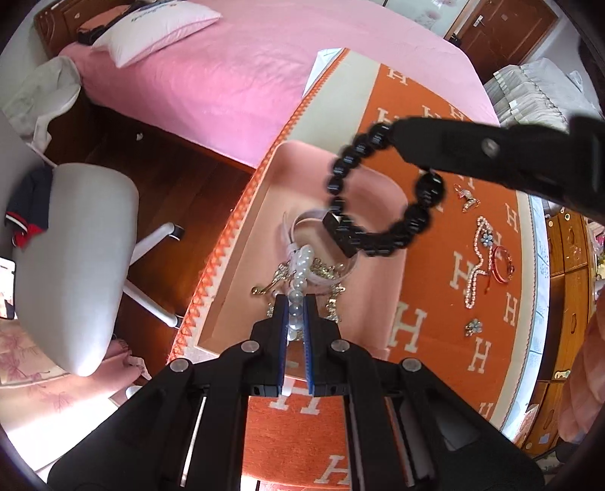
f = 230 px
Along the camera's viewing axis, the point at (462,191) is 27 cm out.
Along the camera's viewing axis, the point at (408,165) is 26 cm out.
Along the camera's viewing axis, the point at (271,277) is 19 cm out.
